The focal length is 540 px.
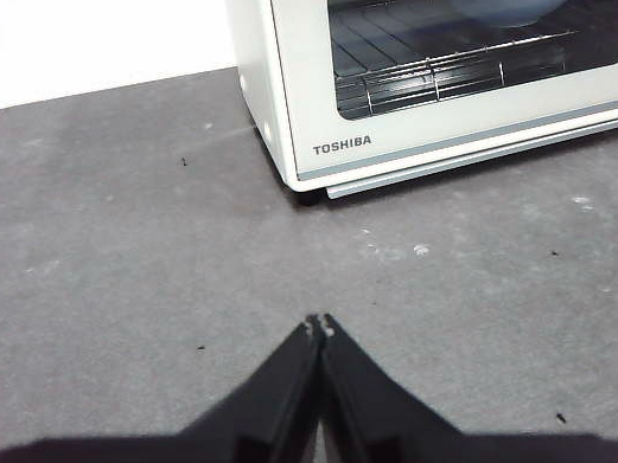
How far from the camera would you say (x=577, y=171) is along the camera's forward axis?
0.41 m

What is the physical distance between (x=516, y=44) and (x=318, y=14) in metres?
0.14

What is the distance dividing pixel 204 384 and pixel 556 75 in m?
0.32

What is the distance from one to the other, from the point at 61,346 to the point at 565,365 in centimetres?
27.2

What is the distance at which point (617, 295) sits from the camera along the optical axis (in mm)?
295

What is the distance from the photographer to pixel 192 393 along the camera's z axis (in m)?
0.28

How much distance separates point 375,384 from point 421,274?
9.59 inches

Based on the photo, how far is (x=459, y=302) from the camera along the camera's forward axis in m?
0.30

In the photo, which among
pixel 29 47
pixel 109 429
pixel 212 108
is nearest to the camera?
pixel 109 429

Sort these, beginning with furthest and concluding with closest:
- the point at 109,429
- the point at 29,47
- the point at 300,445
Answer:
the point at 29,47 > the point at 109,429 > the point at 300,445

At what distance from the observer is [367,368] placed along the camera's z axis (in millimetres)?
100

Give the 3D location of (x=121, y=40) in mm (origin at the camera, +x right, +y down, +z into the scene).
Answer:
(-235, -240, 679)

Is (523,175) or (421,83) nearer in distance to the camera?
(421,83)

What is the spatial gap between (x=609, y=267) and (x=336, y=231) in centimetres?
17.0

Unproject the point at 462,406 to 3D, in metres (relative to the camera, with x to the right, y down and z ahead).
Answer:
(0.070, 0.081, 0.249)

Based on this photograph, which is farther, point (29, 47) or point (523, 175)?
point (29, 47)

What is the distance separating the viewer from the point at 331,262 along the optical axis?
350mm

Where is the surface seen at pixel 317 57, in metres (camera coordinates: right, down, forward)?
(0.005, -0.109, 0.335)

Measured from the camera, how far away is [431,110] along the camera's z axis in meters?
0.38

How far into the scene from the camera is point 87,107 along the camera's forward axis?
65.7 cm

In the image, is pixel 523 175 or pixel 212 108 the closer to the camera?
pixel 523 175

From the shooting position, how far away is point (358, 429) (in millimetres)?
80

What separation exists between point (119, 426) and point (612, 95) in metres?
0.40
